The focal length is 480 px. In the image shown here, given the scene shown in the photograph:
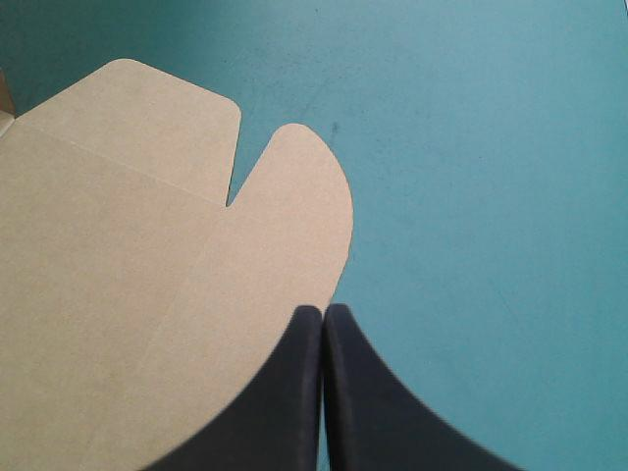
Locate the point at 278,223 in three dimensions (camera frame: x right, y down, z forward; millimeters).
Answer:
(-27, 8, 375)

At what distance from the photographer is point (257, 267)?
35.6 centimetres

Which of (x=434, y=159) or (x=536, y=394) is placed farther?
(x=434, y=159)

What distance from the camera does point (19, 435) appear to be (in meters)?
0.284

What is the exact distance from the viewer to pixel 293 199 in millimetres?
387

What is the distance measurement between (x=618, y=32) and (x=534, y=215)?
291 millimetres

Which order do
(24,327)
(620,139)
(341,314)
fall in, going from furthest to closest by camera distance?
(620,139) > (24,327) > (341,314)

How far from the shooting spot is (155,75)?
42.3cm

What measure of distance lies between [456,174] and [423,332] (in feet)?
0.481

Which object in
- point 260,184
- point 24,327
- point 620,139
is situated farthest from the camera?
point 620,139

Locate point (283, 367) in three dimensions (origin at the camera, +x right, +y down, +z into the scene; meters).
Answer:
(-0.005, 0.028, 0.089)

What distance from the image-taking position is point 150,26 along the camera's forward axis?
44.6 centimetres

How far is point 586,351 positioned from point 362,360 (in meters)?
0.343

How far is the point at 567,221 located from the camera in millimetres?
416

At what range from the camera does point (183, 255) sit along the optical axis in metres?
0.351

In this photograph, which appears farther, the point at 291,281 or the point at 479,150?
the point at 479,150

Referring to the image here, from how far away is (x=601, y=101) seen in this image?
492mm

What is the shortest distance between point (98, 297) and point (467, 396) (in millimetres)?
260

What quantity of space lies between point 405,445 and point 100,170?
14.16 inches

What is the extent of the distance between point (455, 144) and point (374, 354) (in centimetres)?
37.4

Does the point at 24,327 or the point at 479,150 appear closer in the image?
the point at 24,327

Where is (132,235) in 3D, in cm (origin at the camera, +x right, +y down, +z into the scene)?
(-13.0, 1.7, 35.2)

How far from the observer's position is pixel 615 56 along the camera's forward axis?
0.529 m
